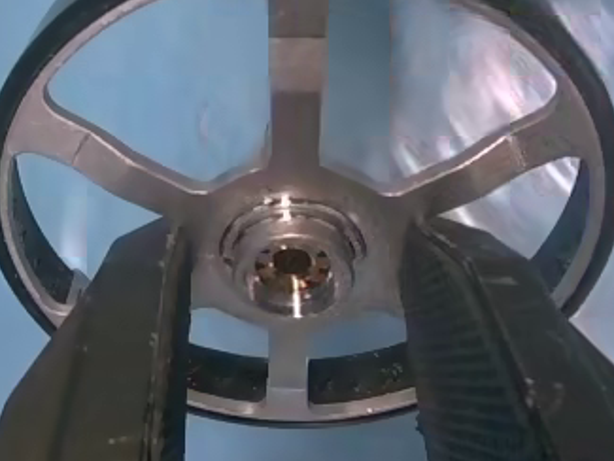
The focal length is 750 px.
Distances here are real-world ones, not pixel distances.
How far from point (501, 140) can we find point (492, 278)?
0.087 ft

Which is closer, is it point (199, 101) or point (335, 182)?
point (335, 182)

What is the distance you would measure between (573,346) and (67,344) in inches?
1.90

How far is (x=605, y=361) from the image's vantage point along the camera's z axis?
2.92 inches

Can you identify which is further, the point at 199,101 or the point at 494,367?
the point at 199,101

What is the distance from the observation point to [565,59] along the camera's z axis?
0.093 m

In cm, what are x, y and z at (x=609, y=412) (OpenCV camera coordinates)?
(2.6, 1.6, 6.9)

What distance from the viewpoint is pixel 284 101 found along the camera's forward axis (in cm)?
9.3

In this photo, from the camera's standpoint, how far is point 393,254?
4.16 inches

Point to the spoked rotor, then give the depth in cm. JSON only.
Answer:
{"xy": [305, 208], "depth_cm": 10.0}

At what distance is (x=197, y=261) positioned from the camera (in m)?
0.103

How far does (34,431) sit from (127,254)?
2.5 cm

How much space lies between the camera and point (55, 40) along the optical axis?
0.084 m

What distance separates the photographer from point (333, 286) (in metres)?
0.106

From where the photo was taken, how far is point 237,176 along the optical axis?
0.098 m

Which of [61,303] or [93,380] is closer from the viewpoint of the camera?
[93,380]

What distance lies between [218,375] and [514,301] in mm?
51

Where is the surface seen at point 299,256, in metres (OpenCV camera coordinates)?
(-0.001, 0.003, 0.103)
